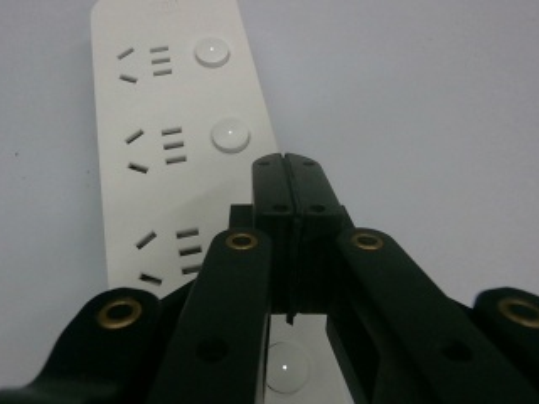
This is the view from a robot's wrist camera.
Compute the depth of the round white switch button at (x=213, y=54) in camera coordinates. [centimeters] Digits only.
16
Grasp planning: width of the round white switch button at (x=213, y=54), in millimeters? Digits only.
14
